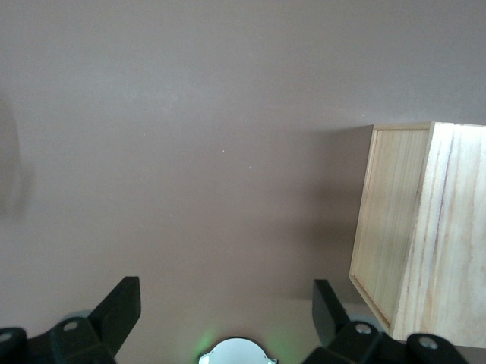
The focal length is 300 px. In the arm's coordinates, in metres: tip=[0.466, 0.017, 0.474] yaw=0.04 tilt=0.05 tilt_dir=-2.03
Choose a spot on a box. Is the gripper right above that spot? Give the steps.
Box: pixel (418, 227)
Spot straight below the gripper: (246, 184)
Error right in the picture ≈ 0.259 m
Error up in the picture ≈ -0.041 m
Picture right, in the arm's axes = (cos(yaw), sin(yaw)) = (cos(0.04), sin(0.04)) = (0.999, 0.040)
Picture up, in the arm's axes = (-sin(yaw), cos(yaw)) = (-0.040, 0.999)
Move = error right × picture right + error up × picture up = 0.259 × (0.999, 0.040) + (-0.041) × (-0.040, 0.999) = (0.260, -0.031) m
New position = tip + move = (0.466, 0.017) + (0.260, -0.031) = (0.726, -0.014) m
Distance to move = √(0.260² + (-0.031)²) = 0.262 m
Lined up (within 0.02 m)? 0.262 ≥ 0.02, so no
